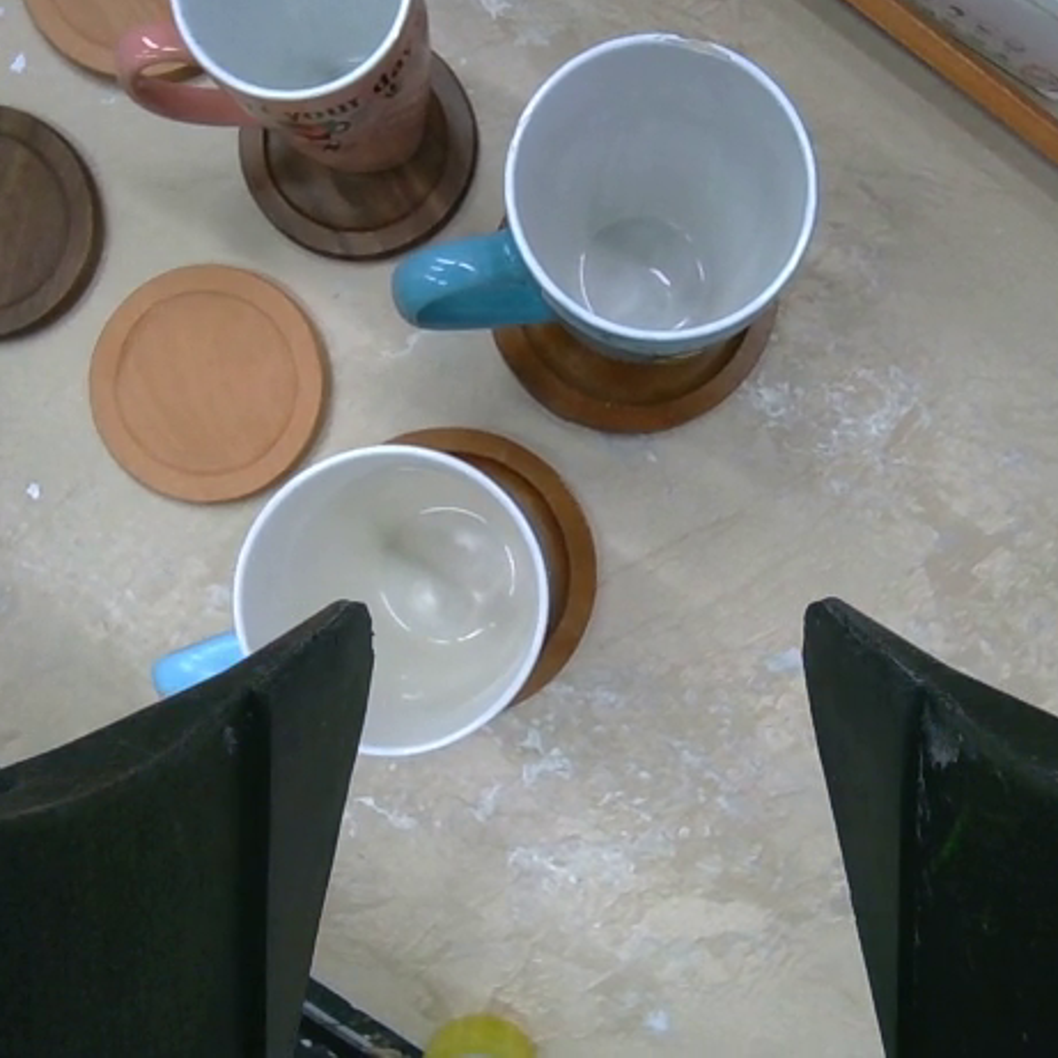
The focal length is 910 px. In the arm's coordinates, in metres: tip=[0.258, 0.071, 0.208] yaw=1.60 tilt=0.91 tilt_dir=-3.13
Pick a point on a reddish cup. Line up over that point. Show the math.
Reddish cup: pixel (292, 35)
Where the gripper would land: (586, 570)
Gap right in the image ≈ -0.099 m
Gap up in the image ≈ 0.185 m
Image right, in the arm's axes = (cos(yaw), sin(yaw)) = (cos(1.60), sin(1.60)) = (-0.029, 1.000)
Image up, in the arm's axes = (-sin(yaw), cos(yaw)) = (-1.000, -0.029)
Move = gap right × image right + gap up × image up = -0.099 × (-0.029, 1.000) + 0.185 × (-1.000, -0.029) = (-0.182, -0.104) m
Goal = tip + move = (0.258, 0.071) + (-0.182, -0.104) = (0.076, -0.033) m
Length of the move = √((-0.182)² + (-0.104)²) = 0.210 m
Lined up before the move (within 0.02 m)? 0.210 ≥ 0.02, so no
